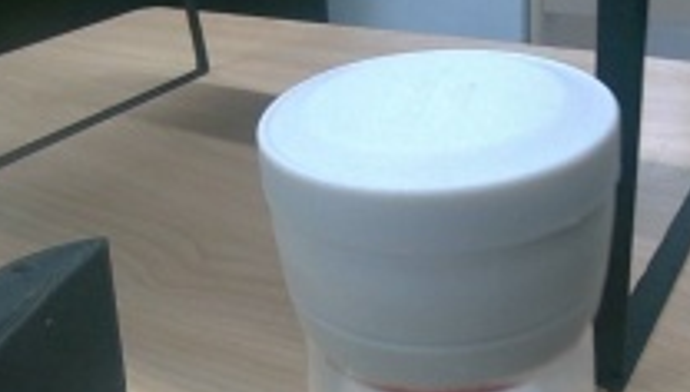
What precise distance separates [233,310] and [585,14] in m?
1.443

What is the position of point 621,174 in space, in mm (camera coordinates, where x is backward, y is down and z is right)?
(-195, -6, 77)

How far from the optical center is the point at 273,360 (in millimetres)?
281

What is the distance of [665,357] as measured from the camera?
0.256 meters

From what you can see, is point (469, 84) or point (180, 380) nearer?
point (469, 84)

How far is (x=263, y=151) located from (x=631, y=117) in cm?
12.2

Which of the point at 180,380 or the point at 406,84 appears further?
the point at 180,380

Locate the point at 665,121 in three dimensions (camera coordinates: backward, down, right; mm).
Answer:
(-439, -47, 201)

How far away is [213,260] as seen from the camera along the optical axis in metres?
0.349

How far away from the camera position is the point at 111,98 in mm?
576

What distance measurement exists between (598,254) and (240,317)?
21.8 centimetres

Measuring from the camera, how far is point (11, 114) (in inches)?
22.35

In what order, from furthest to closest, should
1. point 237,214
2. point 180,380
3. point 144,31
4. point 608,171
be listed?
1. point 144,31
2. point 237,214
3. point 180,380
4. point 608,171

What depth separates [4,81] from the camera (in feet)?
2.121

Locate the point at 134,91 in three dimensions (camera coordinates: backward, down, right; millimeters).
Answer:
(-586, -82, -165)

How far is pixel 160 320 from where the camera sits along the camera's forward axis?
12.27 inches

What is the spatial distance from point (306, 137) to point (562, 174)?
0.124ft

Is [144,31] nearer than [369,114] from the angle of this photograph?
No

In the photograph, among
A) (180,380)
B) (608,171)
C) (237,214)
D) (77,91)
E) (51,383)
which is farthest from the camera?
(77,91)

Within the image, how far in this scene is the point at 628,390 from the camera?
0.800 feet

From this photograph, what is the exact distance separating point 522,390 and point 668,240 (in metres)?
0.225

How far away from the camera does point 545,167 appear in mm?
94

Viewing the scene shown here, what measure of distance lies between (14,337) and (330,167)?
45 mm
